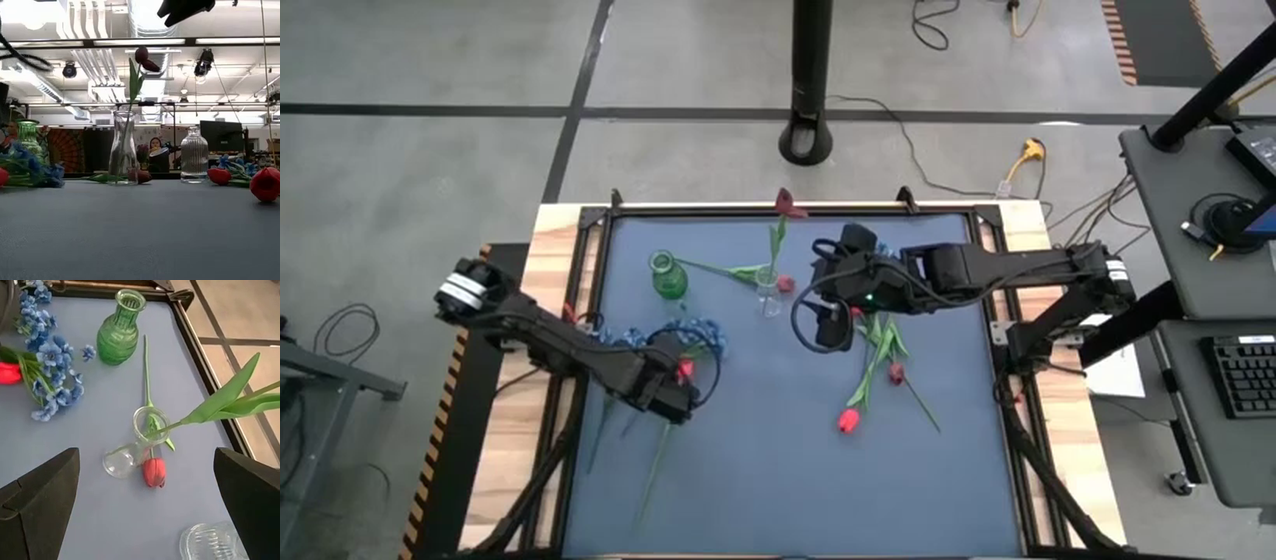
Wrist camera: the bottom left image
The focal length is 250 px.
**Question:** Going 43 centimeters along the direction the fingers point: short of the small red bud at 152,470 still? Return JSON.
**Answer:** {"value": false}

